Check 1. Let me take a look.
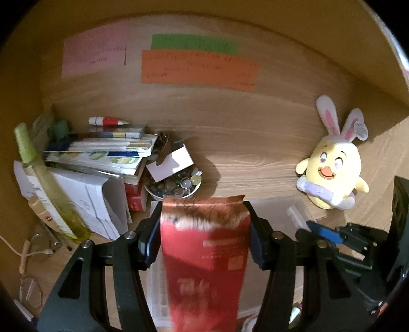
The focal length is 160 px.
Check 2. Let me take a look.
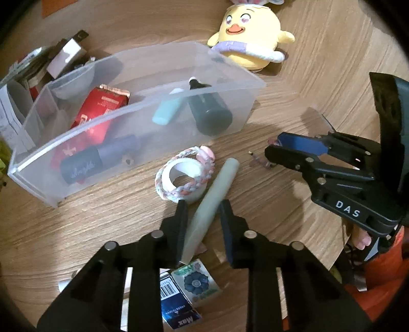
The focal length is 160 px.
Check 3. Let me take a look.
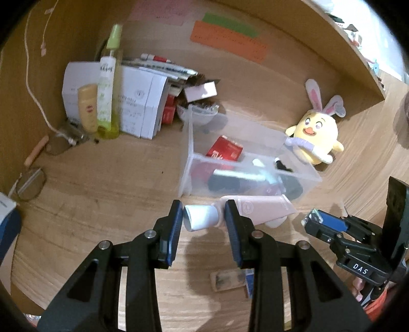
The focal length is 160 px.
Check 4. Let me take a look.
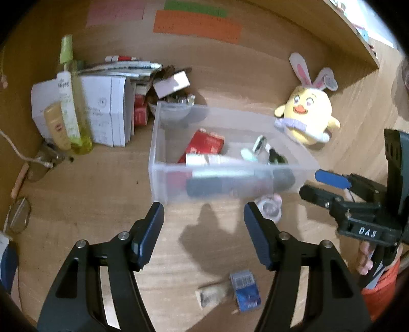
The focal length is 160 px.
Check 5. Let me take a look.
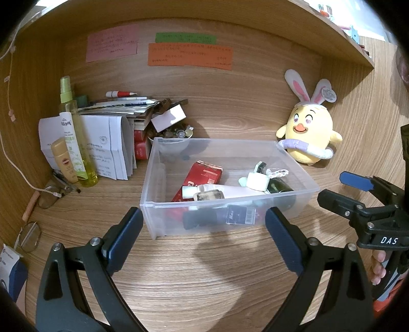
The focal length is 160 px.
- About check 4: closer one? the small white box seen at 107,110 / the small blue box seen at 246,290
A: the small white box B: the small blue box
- B
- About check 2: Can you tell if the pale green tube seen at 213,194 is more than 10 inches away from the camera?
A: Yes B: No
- B
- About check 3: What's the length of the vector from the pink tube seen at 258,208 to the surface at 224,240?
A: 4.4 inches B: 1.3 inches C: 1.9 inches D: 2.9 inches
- D
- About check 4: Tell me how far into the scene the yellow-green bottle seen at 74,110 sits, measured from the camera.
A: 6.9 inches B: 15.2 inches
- A
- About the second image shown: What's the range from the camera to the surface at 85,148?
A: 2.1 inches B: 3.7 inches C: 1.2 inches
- B
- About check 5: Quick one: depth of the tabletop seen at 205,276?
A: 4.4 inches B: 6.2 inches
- B
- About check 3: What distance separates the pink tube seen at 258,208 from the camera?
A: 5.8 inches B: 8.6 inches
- A
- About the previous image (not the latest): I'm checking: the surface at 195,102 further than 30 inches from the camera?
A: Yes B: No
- B
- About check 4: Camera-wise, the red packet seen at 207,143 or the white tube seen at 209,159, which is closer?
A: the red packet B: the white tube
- B
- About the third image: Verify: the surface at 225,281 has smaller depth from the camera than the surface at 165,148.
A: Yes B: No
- A
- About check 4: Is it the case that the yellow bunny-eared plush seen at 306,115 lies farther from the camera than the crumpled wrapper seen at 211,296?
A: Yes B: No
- A
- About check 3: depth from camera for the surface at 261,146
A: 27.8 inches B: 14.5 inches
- B
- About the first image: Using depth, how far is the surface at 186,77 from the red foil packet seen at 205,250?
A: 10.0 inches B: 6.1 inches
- A
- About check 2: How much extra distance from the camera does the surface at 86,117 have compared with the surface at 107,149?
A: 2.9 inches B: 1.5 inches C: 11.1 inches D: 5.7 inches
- B
